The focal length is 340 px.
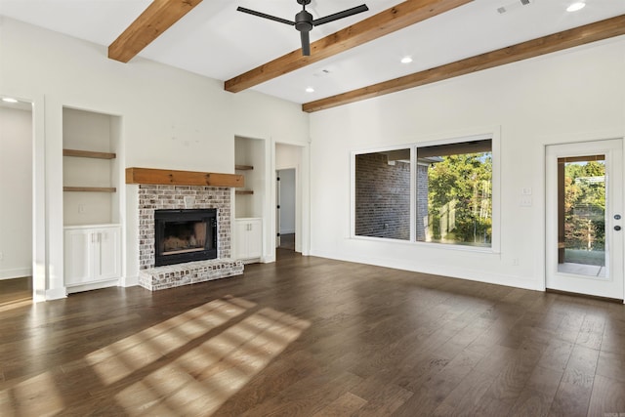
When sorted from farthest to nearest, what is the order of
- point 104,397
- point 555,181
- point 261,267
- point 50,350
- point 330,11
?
point 261,267, point 555,181, point 330,11, point 50,350, point 104,397

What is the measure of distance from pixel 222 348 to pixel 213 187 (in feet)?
11.7

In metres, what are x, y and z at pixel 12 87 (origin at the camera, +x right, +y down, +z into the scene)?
(-3.61, -1.46, 4.12)

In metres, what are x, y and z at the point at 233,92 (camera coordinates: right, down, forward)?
(-1.44, -2.13, 6.28)

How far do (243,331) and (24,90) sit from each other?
3987 mm

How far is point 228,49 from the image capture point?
15.9ft

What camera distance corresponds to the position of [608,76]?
13.9 feet

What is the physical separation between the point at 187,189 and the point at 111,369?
351 cm

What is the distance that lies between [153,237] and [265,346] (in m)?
3.14

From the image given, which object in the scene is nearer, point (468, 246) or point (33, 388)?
point (33, 388)

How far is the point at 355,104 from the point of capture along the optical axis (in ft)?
22.7

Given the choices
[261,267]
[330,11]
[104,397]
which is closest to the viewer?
[104,397]

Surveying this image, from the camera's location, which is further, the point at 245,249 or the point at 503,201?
the point at 245,249

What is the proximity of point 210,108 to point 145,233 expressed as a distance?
2410 millimetres

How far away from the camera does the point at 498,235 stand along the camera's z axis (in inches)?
202

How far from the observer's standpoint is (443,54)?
4.90m

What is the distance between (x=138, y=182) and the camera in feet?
16.1

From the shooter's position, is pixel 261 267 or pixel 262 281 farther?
pixel 261 267

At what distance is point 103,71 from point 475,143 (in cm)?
563

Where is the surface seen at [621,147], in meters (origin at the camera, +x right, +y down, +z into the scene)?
(3.81, -0.75, 4.23)

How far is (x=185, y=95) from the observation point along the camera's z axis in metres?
5.68

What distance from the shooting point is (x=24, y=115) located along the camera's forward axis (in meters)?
5.53

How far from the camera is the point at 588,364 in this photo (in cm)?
263
